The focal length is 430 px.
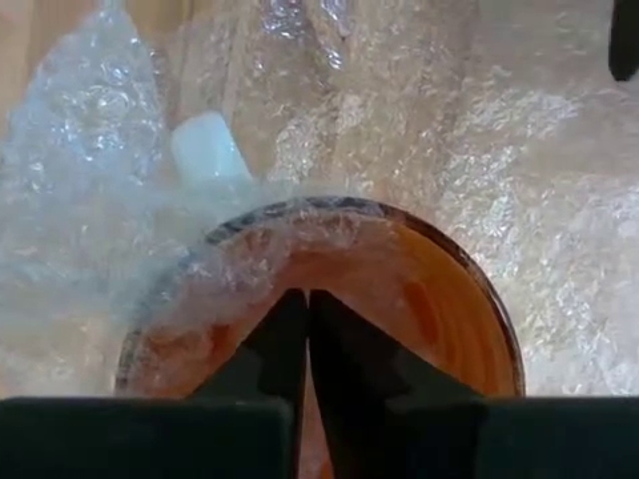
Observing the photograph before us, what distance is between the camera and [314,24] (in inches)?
7.42

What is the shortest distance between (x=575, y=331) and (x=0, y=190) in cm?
26.1

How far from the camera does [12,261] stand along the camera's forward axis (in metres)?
0.160

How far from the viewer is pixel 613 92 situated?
0.207 m

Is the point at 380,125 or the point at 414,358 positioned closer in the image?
the point at 414,358

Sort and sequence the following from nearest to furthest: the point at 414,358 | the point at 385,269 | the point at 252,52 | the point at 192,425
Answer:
the point at 192,425 → the point at 414,358 → the point at 385,269 → the point at 252,52

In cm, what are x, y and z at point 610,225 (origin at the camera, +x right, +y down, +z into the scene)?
(13.3, -0.6, 21.1)

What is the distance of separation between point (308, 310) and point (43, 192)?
5.22 inches

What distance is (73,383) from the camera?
0.546ft

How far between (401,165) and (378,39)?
5.6cm

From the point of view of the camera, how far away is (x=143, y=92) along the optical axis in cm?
17.1

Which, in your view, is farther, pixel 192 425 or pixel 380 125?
pixel 380 125

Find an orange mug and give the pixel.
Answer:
[425,300]

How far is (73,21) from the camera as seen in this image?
17.0 centimetres

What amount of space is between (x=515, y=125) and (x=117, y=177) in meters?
0.175

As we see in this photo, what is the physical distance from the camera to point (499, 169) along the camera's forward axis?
0.204 meters

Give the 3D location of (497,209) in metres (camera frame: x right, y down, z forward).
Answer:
(0.080, -0.014, 0.204)

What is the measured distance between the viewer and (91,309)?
0.535ft
